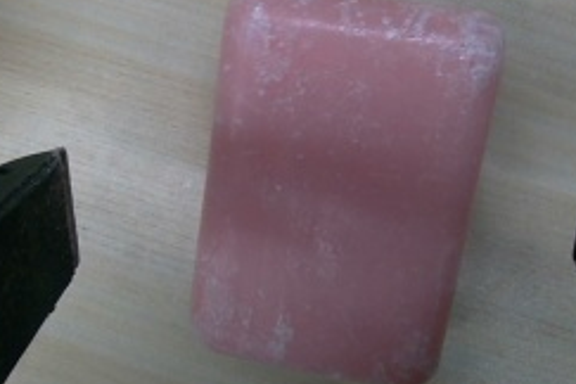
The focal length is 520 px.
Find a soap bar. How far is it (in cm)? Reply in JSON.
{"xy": [349, 190], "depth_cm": 9.6}
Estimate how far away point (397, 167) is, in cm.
9.4
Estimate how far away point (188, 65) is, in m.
0.129
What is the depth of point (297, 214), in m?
0.098
